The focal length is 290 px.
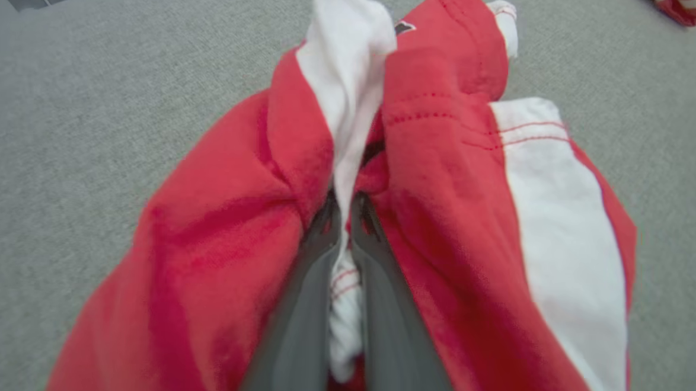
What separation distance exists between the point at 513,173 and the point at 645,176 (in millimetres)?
105

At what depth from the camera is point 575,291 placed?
86 mm

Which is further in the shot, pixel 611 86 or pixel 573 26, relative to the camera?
pixel 573 26

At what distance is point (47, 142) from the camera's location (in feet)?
0.362

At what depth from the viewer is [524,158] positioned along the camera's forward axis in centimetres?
9.4

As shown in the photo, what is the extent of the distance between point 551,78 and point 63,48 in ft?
0.882

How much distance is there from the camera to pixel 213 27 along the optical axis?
15.3cm

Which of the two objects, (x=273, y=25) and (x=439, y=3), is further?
(x=273, y=25)

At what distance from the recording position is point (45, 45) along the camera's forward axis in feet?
0.460

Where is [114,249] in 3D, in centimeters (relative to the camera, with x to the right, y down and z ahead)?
(-8.0, 1.9, 9.5)

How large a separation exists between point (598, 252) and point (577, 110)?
0.099 meters

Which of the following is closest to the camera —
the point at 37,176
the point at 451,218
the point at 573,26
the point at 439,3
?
the point at 451,218

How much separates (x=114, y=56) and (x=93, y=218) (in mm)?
93

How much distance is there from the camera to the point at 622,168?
14.0 centimetres

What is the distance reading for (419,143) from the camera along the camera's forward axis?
0.080 m

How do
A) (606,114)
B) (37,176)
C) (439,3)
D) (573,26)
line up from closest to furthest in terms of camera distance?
1. (37,176)
2. (439,3)
3. (606,114)
4. (573,26)

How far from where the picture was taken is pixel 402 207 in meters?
0.081

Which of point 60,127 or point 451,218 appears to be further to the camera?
point 60,127

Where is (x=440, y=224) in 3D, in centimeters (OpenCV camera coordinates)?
(2.3, 0.7, 7.3)

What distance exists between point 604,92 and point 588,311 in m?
0.145

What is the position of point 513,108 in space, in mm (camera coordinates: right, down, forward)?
(56, -30, 99)

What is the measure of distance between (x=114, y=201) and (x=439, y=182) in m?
0.113

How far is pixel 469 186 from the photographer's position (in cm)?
7.7
